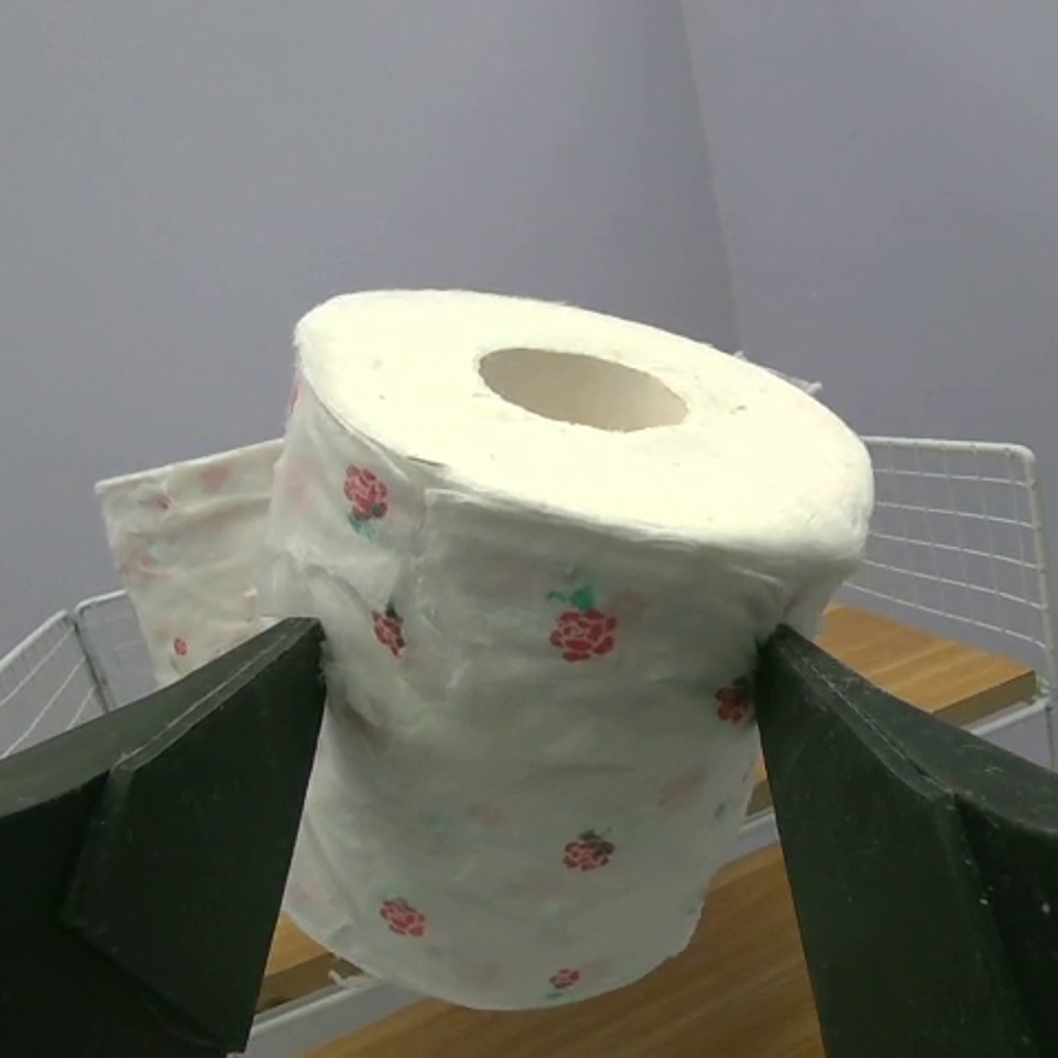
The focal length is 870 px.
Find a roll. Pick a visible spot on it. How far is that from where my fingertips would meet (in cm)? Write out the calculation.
Where the fingertips would meet: pixel (541, 648), depth ≈ 14.9 cm
Roll: pixel (552, 516), depth ≈ 11.0 cm
Ahead = object depth - fingertip depth = 11.0 - 14.9 = -3.9 cm
Right of the fingertips ≈ 0.3 cm
Down from the fingertips ≈ -2.2 cm
Distance = sqrt(ahead^2 + right^2 + down^2) = sqrt((-3.9)^2 + 0.3^2 + (-2.2)^2) = 4.5 cm
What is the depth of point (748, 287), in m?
0.643
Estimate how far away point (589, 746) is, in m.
0.128
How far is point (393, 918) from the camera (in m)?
0.147
